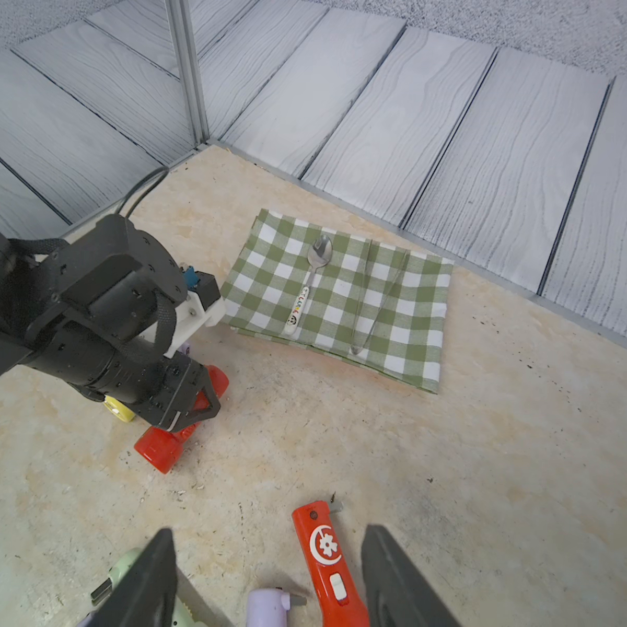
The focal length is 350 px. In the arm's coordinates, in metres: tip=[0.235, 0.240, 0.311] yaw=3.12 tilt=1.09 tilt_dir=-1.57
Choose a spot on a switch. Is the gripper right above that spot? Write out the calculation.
Switch: at (337, 578)
Where the gripper would land: (283, 586)
Error right in the picture: about 0.047 m
Error up in the picture: about 0.005 m
Picture right, in the arm's axes = (cos(yaw), sin(yaw)) = (cos(3.12), sin(3.12)) = (-1.000, 0.022)
Picture up, in the arm's axes = (-sin(yaw), cos(yaw)) = (-0.022, -1.000)
Move = error right * picture right + error up * picture up = 0.047 * (-1.000, 0.022) + 0.005 * (-0.022, -1.000) = (-0.047, -0.004) m
Goal = tip + move = (0.235, 0.240) + (-0.047, -0.004) = (0.188, 0.236) m
Distance to move = sqrt((-0.047)^2 + (-0.004)^2) = 0.047 m
Lined up (within 0.02 m)? 0.047 >= 0.02, so no
